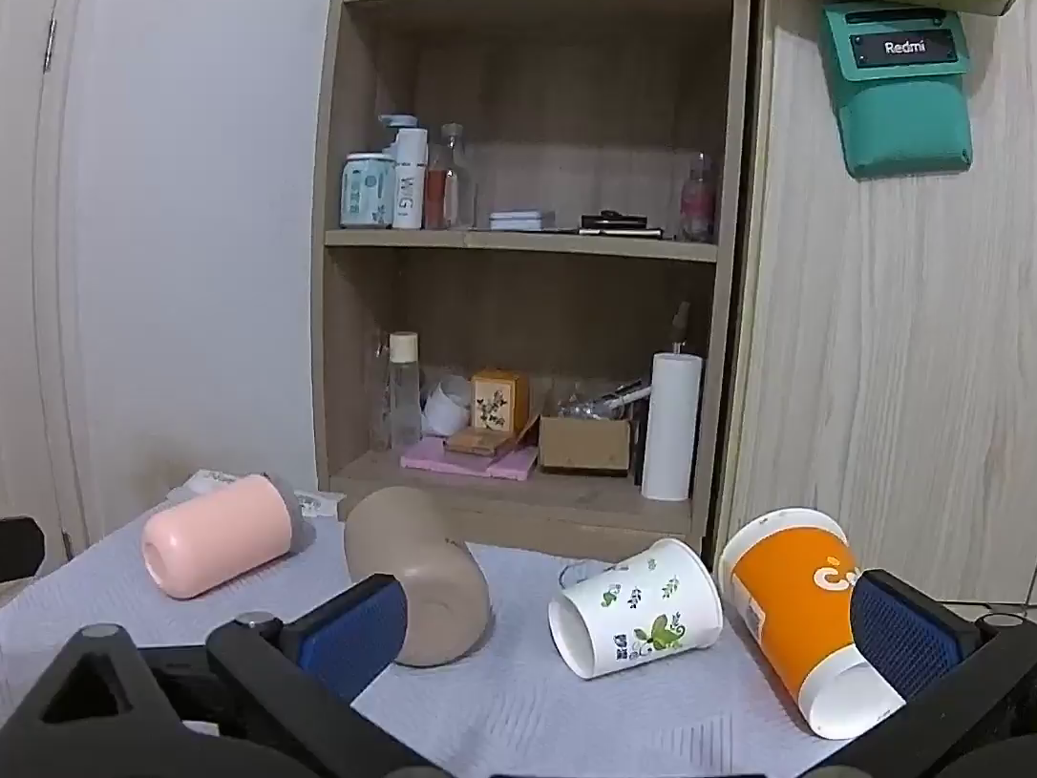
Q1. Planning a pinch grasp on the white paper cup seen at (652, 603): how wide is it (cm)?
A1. 5.7 centimetres

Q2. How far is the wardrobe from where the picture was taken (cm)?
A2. 67.4 centimetres

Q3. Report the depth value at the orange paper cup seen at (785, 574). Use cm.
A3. 39.6 centimetres

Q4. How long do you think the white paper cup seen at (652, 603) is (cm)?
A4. 10.0 centimetres

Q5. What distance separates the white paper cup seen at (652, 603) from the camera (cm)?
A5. 38.1 centimetres

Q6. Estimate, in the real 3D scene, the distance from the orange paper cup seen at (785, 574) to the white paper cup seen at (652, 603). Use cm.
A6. 7.9 centimetres

